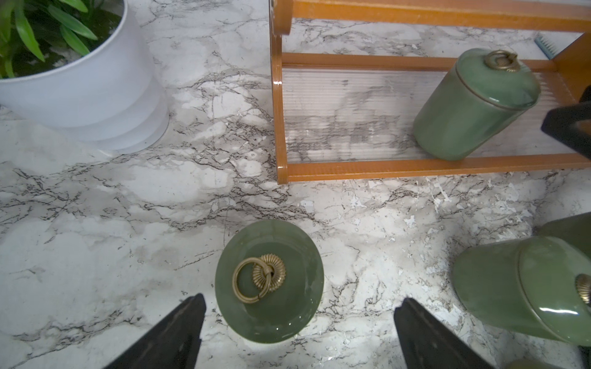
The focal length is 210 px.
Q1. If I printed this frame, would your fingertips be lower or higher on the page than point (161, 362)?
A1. higher

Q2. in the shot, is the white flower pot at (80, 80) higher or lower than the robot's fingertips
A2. higher

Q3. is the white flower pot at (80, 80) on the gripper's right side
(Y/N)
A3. N

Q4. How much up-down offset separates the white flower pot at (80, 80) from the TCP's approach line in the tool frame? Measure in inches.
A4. up by 3.4

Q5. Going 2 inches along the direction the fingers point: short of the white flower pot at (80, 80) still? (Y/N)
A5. Y

